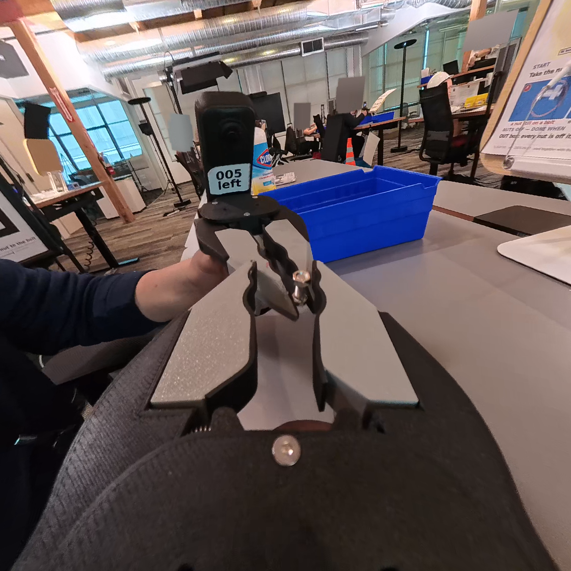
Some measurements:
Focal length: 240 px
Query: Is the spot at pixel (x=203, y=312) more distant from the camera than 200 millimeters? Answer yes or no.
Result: No
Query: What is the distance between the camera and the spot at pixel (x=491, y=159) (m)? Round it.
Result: 0.32 meters
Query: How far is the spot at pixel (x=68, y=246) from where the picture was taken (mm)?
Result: 3941 millimeters
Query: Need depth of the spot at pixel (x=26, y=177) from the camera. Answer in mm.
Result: 3895 millimeters
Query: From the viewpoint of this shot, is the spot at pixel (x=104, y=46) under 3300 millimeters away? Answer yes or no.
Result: No
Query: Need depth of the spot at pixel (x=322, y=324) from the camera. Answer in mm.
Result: 87 millimeters
